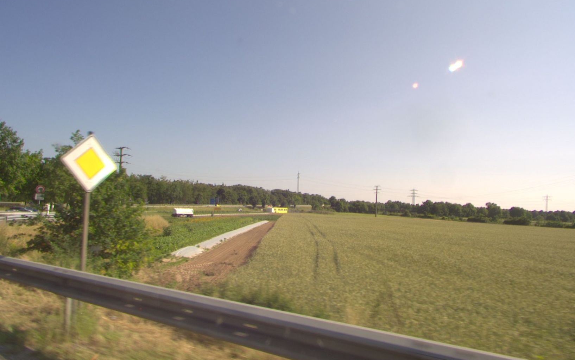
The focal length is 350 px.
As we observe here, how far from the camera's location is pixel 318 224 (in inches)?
2706

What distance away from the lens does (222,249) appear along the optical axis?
112 feet

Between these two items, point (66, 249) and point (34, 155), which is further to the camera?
point (34, 155)

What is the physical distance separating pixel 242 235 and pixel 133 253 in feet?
123

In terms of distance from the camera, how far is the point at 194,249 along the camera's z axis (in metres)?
31.4

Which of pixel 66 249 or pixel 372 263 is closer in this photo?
pixel 66 249

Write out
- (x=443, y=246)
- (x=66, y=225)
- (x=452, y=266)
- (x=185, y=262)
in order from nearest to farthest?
(x=66, y=225) → (x=452, y=266) → (x=185, y=262) → (x=443, y=246)

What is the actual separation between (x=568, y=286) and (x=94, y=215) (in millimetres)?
21925

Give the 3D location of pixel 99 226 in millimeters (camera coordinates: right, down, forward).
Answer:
(-6279, 1484, 11164)

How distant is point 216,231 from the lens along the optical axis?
49176 mm

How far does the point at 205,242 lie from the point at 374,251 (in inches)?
703

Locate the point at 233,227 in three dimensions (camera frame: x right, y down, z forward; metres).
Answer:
(-9.39, 7.89, 59.35)

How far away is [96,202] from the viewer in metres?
12.5

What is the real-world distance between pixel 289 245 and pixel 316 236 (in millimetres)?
12929

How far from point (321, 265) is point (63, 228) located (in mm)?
15191

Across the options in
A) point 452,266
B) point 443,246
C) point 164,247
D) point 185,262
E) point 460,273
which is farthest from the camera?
point 443,246

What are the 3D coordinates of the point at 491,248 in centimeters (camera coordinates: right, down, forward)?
(2133, 689, 3704)

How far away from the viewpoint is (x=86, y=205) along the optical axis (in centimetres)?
1163

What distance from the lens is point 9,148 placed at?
34623mm

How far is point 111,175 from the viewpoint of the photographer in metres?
5.33

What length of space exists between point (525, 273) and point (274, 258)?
1543cm

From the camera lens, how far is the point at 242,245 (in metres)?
38.8

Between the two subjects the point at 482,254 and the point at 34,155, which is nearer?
the point at 482,254
